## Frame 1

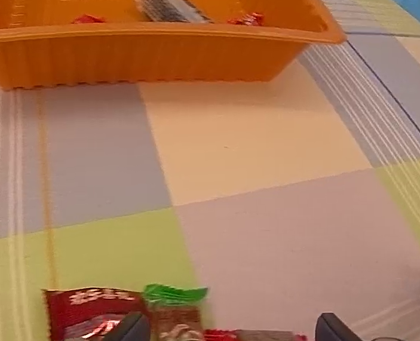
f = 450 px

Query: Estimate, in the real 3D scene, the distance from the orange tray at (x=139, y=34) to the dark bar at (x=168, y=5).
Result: 0.105 meters
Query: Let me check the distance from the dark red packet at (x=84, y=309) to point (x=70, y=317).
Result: 0.008 meters
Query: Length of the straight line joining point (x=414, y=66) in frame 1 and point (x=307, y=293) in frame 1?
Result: 0.307 meters
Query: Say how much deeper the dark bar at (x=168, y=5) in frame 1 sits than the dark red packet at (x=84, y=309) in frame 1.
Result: 0.170 meters
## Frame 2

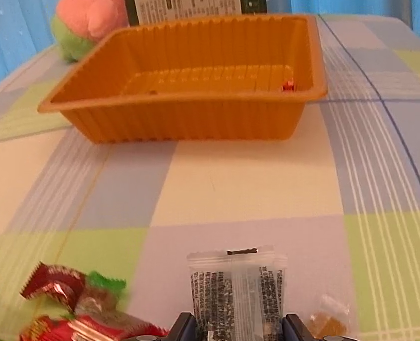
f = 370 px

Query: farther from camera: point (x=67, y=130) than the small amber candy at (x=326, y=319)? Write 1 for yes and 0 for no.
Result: 1
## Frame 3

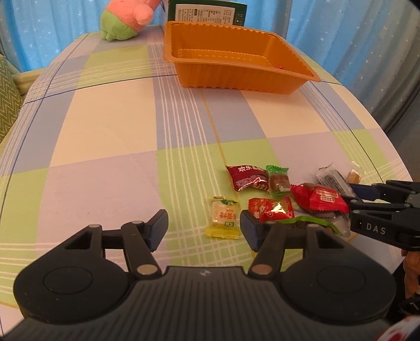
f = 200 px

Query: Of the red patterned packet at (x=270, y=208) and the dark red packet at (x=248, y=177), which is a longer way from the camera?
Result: the dark red packet
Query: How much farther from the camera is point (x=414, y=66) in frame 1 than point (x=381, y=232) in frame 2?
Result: 0.178 meters
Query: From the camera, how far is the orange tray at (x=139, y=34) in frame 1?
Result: 0.267 meters
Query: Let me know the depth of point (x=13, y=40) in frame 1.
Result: 0.236 meters
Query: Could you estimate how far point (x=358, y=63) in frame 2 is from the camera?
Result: 0.467 meters
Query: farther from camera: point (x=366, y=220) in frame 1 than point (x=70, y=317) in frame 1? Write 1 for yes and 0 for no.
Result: 1
